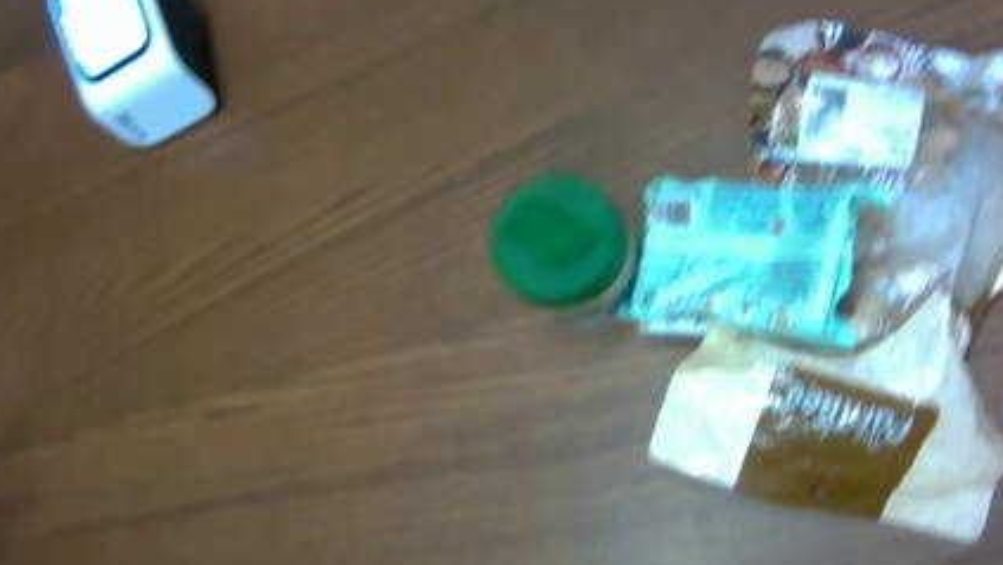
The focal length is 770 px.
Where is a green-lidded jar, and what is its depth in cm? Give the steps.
Position in the image: (560, 245)
Edge pixels: (492, 243), (631, 243)
Size in pixels = 631 - 492 = 139 px
Physical size ≈ 6.9 cm
Depth = focal length · physical size / size in pixels = 770 · 6.9 / 139 = 38.2 cm
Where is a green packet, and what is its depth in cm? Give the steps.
Position in the image: (750, 243)
Edge pixels: (643, 252), (851, 268)
Size in pixels = √((851 - 643)² + (268 - 252)²) = 209 px
Physical size ≈ 10.0 cm
Depth = focal length · physical size / size in pixels = 770 · 10.0 / 209 = 36.8 cm
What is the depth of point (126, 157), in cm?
64.4
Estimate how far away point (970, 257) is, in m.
0.330
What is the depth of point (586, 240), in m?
0.371
